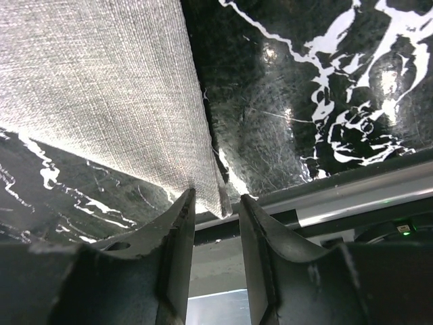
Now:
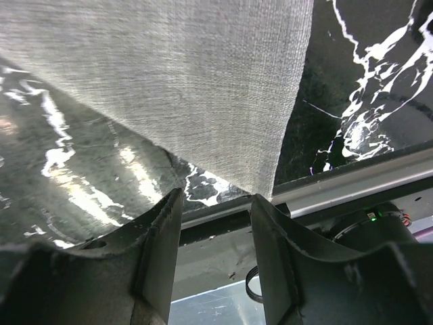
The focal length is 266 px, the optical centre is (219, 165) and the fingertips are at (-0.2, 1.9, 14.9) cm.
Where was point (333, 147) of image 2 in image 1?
[318, 153]
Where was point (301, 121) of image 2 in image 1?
[261, 129]
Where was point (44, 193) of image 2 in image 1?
[53, 201]
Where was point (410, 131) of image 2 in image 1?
[430, 127]
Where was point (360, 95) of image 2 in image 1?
[325, 94]
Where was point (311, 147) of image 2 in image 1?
[289, 154]
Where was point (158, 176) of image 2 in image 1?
[137, 187]
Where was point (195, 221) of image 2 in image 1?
[206, 223]
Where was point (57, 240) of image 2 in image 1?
[81, 236]
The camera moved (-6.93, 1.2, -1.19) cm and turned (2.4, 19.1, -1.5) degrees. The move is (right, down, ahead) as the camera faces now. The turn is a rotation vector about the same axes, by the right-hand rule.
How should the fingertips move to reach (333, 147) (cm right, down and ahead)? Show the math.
Same point in image 1: (318, 153)
Lens distortion: small
With the camera's turn undone = (318, 153) rotated by (-2.4, -19.1, 1.5) degrees = (225, 166)
Parallax in x = 225 - 333 = -108 px
Pixels from centre = 225 - 219 = 6 px
Depth = (focal length × move right - pixels from centre × move ahead) / parallax = (266 × (-6.93) - 6 × (-1.19)) / (-108) = (-1843.38 - (-7.14)) / (-108) = -1836.24 / (-108) = 17.0 cm
Right of the camera = (x - centre x) × depth / focal length = (333 - 219) × 17.0 / 266 = 7.3 cm
Down from the camera = (y - centre y) × depth / focal length = (147 - 165) × 17.0 / 266 = -1.2 cm
Offset = (right, down, depth) - fingertips = (7.3, -1.2, 17.0) - (-0.2, 1.9, 14.9) = (7.5, -3.1, 2.1) cm
Between the fingers? no
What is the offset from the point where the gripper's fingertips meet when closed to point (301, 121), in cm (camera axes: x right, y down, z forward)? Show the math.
Same point in image 1: (261, 129)
Lens distortion: small
With the camera's turn undone = (261, 129) rotated by (-2.4, -19.1, 1.5) degrees = (172, 140)
Parallax in x = 172 - 301 = -129 px
Pixels from centre = 172 - 219 = -47 px
Depth = (focal length × move right - pixels from centre × move ahead) / parallax = (266 × (-6.93) - (-47) × (-1.19)) / (-129) = (-1843.38 - 55.93) / (-129) = -1899.31 / (-129) = 14.7 cm
Right of the camera = (x - centre x) × depth / focal length = (301 - 219) × 14.7 / 266 = 4.5 cm
Down from the camera = (y - centre y) × depth / focal length = (121 - 165) × 14.7 / 266 = -2.4 cm
Offset = (right, down, depth) - fingertips = (4.5, -2.4, 14.7) - (-0.2, 1.9, 14.9) = (4.7, -4.3, -0.2) cm
Between the fingers? no
